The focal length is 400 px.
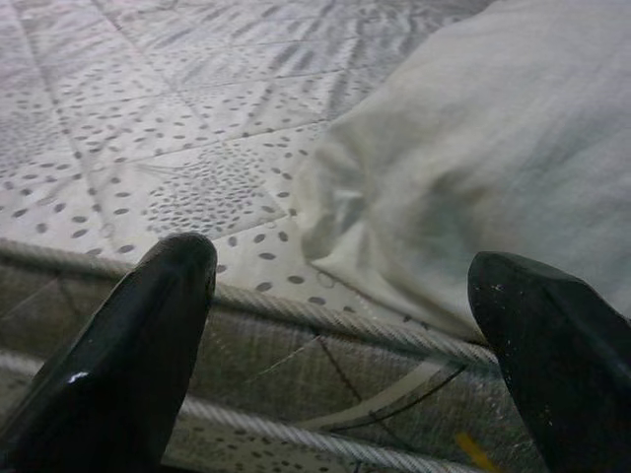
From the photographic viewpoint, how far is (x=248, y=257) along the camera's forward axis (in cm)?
22.4

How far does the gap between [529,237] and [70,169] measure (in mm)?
277

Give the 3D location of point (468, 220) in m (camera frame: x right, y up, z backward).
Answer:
(0.063, 0.007, -0.168)

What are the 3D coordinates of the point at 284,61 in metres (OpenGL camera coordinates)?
(-0.038, 0.199, -0.459)

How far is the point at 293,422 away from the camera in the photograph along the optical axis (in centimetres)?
21.5

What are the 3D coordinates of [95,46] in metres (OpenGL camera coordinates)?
(-0.242, 0.207, -0.438)

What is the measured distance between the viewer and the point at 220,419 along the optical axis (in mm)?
219

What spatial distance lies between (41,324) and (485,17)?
282mm

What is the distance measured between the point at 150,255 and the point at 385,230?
0.133 meters

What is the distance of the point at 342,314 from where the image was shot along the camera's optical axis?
197 mm

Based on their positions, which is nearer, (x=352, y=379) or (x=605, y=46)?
(x=605, y=46)

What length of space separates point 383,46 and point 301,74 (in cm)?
16.7

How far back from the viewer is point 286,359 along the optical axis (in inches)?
7.91

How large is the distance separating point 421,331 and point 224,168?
17.4cm

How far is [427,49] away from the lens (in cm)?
20.9

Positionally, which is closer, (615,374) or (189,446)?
(615,374)

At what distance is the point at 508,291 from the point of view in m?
0.084

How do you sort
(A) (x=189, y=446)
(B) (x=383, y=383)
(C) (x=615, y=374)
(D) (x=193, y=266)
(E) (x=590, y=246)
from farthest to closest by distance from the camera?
(A) (x=189, y=446) → (B) (x=383, y=383) → (E) (x=590, y=246) → (D) (x=193, y=266) → (C) (x=615, y=374)

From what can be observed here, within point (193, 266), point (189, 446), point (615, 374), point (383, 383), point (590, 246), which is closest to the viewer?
point (615, 374)

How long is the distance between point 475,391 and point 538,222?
0.290ft

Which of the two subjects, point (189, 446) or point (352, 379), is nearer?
point (352, 379)

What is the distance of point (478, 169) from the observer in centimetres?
16.1

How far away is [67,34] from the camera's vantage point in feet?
1.501
